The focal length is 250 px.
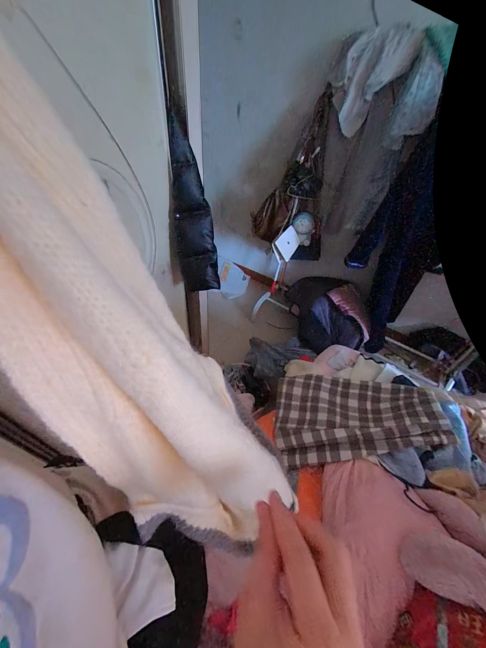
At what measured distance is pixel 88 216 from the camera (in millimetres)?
136

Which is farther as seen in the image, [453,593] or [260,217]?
[260,217]

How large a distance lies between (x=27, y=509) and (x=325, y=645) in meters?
0.213

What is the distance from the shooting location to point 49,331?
0.137m

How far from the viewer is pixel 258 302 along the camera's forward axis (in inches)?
77.49

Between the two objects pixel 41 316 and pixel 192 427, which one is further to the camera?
pixel 192 427

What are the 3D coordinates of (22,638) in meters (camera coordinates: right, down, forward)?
(-0.127, 0.181, 0.144)

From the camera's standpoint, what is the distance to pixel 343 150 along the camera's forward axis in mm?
1302

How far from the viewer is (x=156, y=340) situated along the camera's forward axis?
144mm

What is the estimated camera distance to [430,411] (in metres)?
0.614

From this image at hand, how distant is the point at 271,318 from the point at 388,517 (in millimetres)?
1514

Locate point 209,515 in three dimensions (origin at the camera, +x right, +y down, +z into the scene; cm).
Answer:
(-4.3, 24.2, 31.6)

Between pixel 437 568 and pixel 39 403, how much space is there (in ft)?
1.850

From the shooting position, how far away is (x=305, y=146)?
4.433 ft

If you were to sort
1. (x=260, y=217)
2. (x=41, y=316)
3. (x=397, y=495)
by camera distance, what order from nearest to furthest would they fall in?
(x=41, y=316)
(x=397, y=495)
(x=260, y=217)

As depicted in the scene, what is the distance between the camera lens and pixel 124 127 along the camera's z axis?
54.6cm

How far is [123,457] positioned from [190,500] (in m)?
0.124

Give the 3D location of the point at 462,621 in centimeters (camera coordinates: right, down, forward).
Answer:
(28.9, 39.2, 33.1)

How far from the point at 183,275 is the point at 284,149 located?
3.332 ft

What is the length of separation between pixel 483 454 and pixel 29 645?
34.38 inches

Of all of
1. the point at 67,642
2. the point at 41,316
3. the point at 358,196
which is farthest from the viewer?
the point at 358,196

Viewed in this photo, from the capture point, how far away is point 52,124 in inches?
4.42

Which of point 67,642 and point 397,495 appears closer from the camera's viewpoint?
point 67,642
